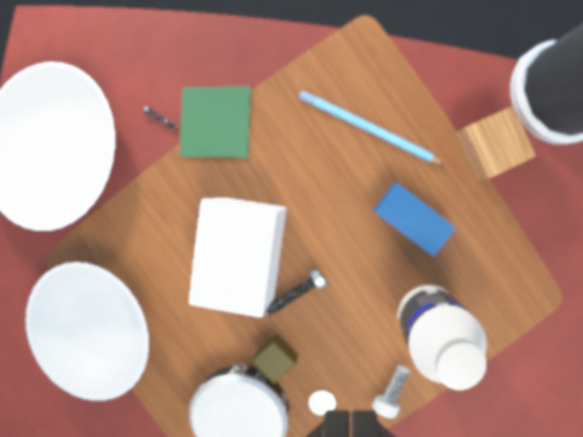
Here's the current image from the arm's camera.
Operator: What's the camera's distance to the coin at <321, 401>? I need it in centimetres.
Robot: 44.9
Operator: Which of the block at <237, 255> and the tile at <214, 122> is the camera farther from?
Robot: tile
Operator: Who's closer to the camera, the bottle at <442, 336> or the cube at <275, 357>?
Robot: bottle
Operator: Next, the distance between the coin at <321, 401> and the cube at <275, 357>. I need it in centimetres.
Robot: 6.5
Operator: Is the point at <293, 274> at less than 29 centimetres from the camera?
Robot: no
